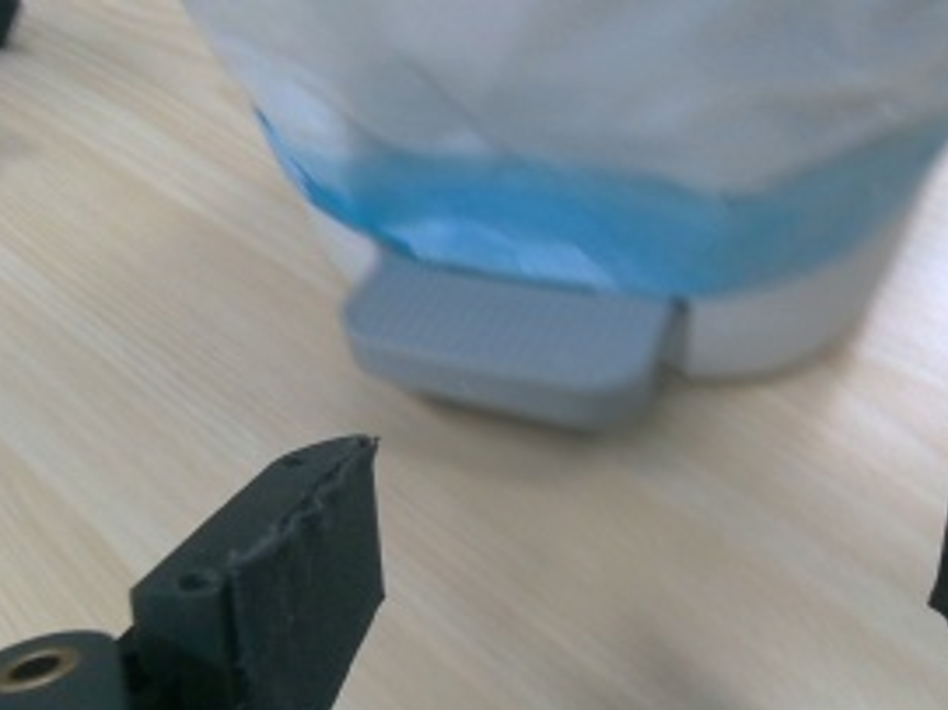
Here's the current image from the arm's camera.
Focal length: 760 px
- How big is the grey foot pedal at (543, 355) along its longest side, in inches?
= 2.6
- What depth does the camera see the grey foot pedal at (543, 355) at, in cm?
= 15.2
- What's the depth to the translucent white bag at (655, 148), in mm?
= 140
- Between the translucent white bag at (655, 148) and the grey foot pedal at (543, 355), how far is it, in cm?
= 4.4
